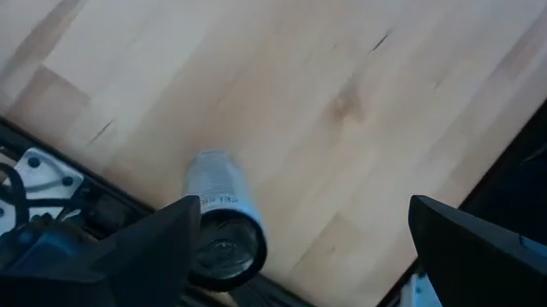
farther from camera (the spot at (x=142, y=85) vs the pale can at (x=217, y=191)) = the spot at (x=142, y=85)
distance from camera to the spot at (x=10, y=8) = 10.3 inches
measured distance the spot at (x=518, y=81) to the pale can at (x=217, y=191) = 16.0 inches
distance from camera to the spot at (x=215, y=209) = 7.2 inches
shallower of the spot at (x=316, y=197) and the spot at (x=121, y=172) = the spot at (x=121, y=172)
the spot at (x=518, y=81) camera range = 15.7 inches
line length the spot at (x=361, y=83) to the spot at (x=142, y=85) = 8.8 inches
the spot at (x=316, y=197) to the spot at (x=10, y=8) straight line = 13.3 inches
